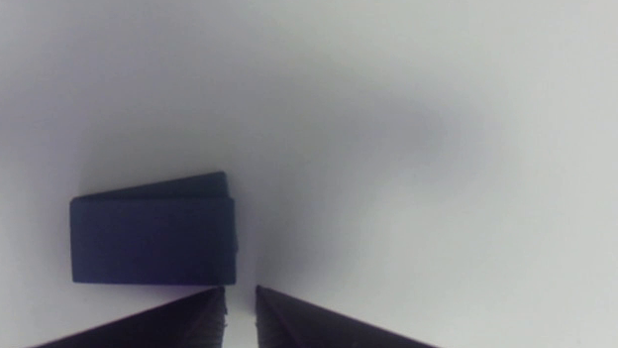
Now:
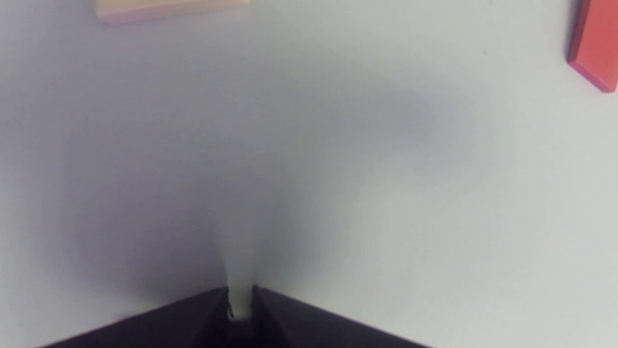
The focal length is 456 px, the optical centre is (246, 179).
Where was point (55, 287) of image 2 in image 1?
[21, 144]
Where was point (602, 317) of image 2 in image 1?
[590, 187]
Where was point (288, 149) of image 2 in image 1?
[233, 3]
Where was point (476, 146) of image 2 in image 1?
out of view
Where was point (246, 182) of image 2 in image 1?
[194, 33]
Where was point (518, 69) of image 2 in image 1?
out of view
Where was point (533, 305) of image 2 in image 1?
[505, 161]
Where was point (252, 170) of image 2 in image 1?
[200, 22]
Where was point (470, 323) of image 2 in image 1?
[436, 173]
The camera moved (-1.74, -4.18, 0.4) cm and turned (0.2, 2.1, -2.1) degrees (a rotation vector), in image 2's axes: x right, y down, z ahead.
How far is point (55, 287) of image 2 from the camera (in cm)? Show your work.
Same point in image 1: (21, 144)
Lens distortion: too large to triangulate
Depth by eye ≈ 11.5 cm
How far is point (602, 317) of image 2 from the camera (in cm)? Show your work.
Same point in image 1: (590, 187)
Lens distortion: too large to triangulate
Depth by eye ≈ 11.8 cm
